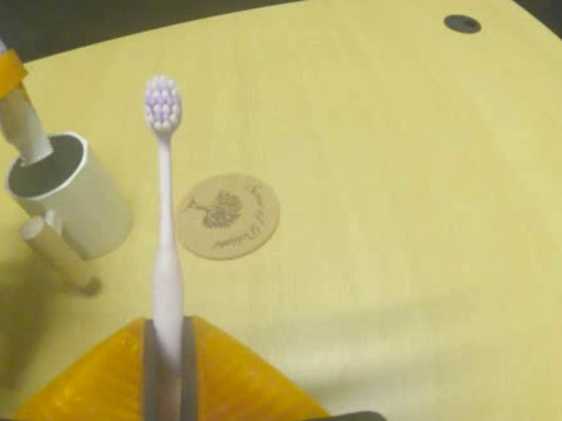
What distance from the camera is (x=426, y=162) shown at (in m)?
0.363

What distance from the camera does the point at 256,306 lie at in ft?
0.976

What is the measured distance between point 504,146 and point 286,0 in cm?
43.4

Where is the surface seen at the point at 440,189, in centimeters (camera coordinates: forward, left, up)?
(34.3, -14.3, 1.6)

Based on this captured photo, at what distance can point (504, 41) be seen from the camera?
46.1 centimetres

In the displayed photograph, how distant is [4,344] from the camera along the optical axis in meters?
0.279

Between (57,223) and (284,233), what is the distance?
7.03 inches

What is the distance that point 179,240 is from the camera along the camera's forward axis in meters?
0.338

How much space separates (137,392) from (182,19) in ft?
2.196

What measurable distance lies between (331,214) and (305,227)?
0.084ft

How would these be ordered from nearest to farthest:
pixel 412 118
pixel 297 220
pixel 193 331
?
pixel 193 331 → pixel 297 220 → pixel 412 118

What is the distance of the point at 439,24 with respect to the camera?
0.505 metres

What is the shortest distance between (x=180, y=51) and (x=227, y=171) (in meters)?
0.294

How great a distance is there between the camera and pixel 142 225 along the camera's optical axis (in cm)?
35.6

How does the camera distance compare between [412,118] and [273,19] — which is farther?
[273,19]

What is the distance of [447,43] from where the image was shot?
47.4 cm

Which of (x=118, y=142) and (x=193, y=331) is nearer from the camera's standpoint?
(x=193, y=331)

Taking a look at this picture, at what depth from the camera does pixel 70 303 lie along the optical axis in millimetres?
306

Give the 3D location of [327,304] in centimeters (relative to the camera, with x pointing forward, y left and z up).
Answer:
(29.3, -3.7, -7.8)

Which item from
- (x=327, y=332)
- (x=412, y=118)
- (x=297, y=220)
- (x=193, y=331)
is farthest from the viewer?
(x=412, y=118)

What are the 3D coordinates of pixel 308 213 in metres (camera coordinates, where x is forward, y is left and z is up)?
(0.347, -0.024, -0.003)

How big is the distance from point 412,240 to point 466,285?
0.062 m

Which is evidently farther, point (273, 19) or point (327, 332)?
point (273, 19)
